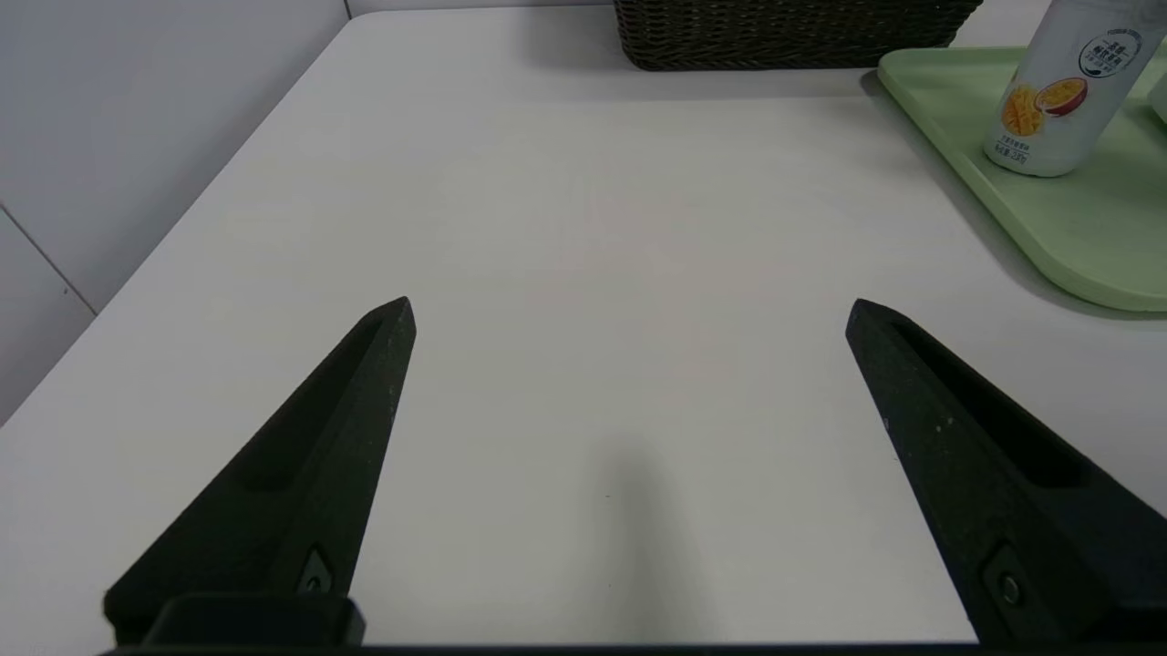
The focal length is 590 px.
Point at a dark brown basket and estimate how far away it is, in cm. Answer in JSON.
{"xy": [682, 35], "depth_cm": 41.1}
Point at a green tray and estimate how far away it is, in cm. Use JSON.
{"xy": [1083, 220], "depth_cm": 28.7}
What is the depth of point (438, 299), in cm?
26.2
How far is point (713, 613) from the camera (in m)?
0.164
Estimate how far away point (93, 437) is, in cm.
21.4
